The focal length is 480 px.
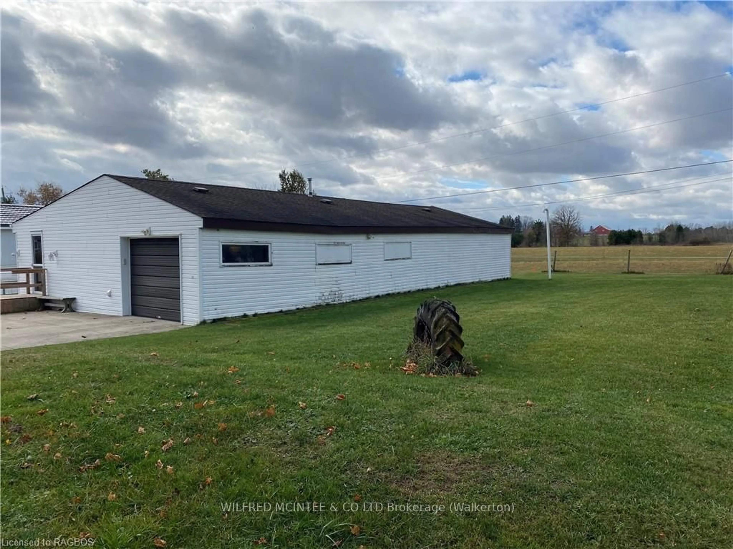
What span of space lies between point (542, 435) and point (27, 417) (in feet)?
14.0

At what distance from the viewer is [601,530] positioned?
8.75 feet

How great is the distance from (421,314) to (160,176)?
129 feet

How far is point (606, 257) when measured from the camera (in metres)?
39.7

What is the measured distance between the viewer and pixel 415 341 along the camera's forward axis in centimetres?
709

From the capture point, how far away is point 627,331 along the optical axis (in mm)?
8953

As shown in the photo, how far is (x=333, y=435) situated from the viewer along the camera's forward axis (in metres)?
3.80

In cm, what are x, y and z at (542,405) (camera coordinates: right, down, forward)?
(168, 125, 462)

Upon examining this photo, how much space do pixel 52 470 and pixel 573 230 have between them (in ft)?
222

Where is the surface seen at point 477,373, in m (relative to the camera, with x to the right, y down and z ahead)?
(1.41, 1.27, 6.18)

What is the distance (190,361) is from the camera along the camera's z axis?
21.2 feet

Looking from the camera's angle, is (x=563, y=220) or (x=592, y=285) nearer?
(x=592, y=285)

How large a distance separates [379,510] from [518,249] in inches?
2213

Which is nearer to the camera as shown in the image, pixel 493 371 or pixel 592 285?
pixel 493 371

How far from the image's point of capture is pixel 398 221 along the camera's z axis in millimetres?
19719

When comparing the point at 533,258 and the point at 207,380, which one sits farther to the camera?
the point at 533,258

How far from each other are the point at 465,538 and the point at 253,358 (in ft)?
16.0

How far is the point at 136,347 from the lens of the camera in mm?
8266

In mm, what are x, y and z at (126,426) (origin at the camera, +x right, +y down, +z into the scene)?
(-1946, 1238, 3928)

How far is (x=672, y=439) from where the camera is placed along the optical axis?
384 centimetres

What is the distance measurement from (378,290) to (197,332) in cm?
813

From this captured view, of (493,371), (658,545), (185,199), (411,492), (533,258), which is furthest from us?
(533,258)

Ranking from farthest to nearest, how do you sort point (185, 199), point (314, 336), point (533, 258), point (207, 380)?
1. point (533, 258)
2. point (185, 199)
3. point (314, 336)
4. point (207, 380)
